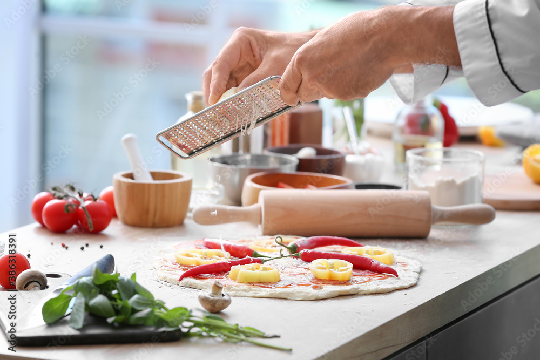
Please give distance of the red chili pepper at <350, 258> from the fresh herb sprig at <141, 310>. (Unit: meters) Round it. Around 0.31 meters, point to point.
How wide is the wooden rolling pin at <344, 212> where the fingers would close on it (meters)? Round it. It's about 0.06 meters across.
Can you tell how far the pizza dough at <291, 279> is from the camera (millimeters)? It's 1087 millimeters away.
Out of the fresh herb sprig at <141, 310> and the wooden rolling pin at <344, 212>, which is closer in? That's the fresh herb sprig.
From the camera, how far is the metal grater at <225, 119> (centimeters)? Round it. It's 114 centimeters away.
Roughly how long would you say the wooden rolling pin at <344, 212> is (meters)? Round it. Somewhere around 0.42 meters.
